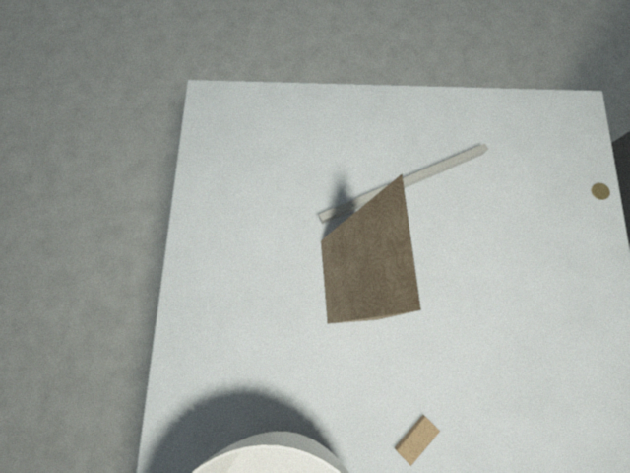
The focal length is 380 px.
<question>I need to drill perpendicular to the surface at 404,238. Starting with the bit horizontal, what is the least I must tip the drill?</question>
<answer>17 deg</answer>
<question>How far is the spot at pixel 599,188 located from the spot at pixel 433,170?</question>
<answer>230 mm</answer>
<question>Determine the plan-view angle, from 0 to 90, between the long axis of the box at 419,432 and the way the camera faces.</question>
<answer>45 deg</answer>
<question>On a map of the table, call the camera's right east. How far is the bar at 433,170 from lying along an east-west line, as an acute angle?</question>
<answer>24 deg</answer>
